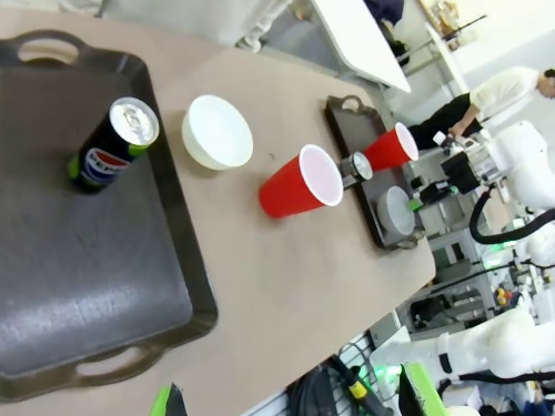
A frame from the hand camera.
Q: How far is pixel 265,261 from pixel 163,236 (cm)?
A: 19.8
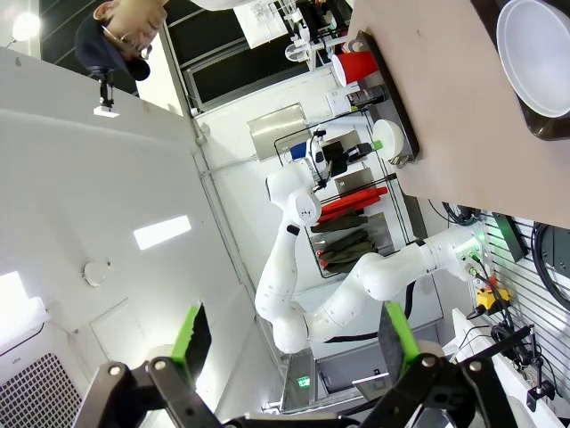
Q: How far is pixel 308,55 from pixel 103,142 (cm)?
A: 197.5
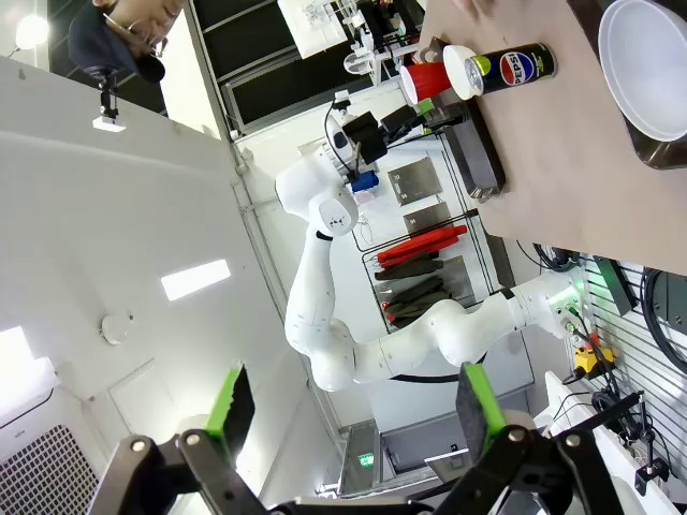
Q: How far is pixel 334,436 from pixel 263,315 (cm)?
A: 202.1
